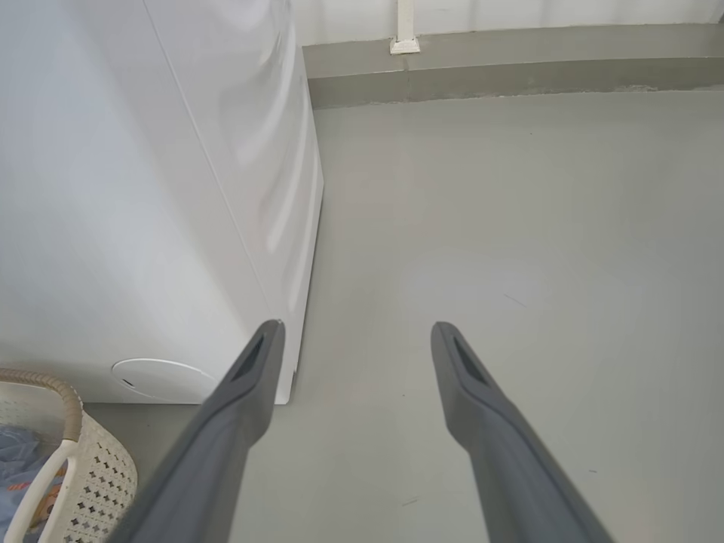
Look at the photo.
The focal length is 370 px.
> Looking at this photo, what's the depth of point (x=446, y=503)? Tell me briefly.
About 0.335 metres from the camera.
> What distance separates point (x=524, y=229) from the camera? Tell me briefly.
Depth: 0.563 metres.
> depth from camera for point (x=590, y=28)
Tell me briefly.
Looks like 0.927 metres.
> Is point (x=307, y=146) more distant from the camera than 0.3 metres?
yes
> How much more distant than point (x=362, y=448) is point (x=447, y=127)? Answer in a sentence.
It's 0.416 metres farther away.
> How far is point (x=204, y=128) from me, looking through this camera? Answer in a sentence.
The camera is 0.219 metres from point (x=204, y=128).
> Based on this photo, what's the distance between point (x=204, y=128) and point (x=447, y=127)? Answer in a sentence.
The distance is about 0.667 metres.
